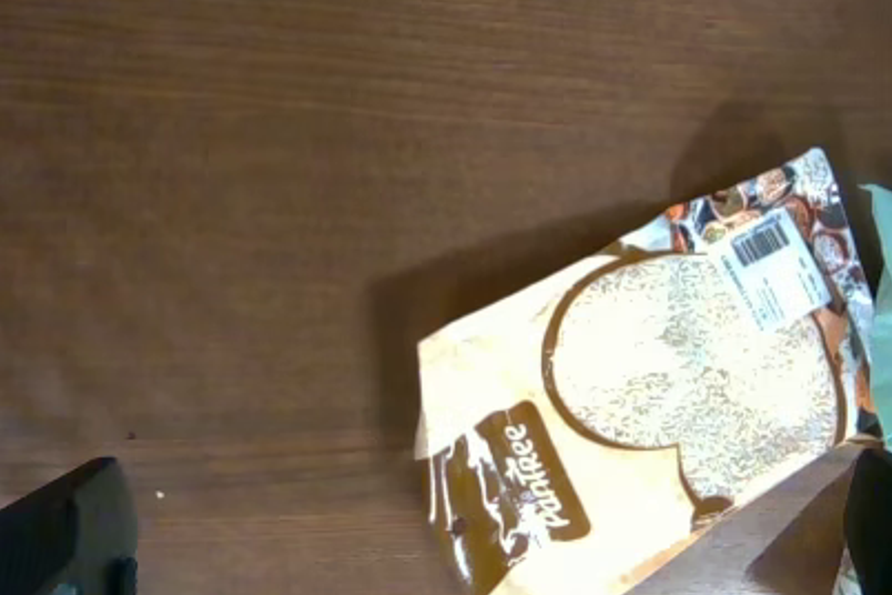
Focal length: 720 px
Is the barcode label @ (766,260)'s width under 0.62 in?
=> no
